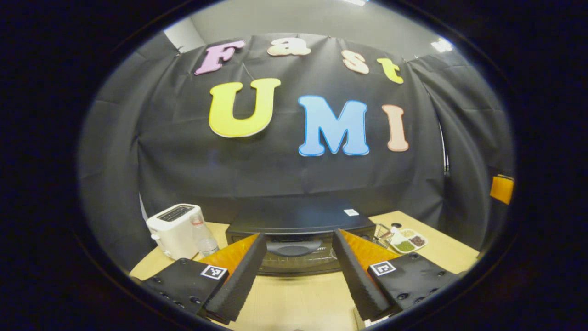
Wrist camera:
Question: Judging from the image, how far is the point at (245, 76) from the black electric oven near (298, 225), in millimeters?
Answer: About 805 mm

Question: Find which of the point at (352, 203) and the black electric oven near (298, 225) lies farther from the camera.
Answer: The point at (352, 203)

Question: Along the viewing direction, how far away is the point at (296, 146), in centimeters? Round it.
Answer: About 64 cm

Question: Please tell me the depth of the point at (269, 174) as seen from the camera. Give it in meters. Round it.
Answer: About 0.63 m

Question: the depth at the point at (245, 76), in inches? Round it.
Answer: About 24 in

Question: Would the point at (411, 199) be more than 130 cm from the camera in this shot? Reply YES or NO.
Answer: NO

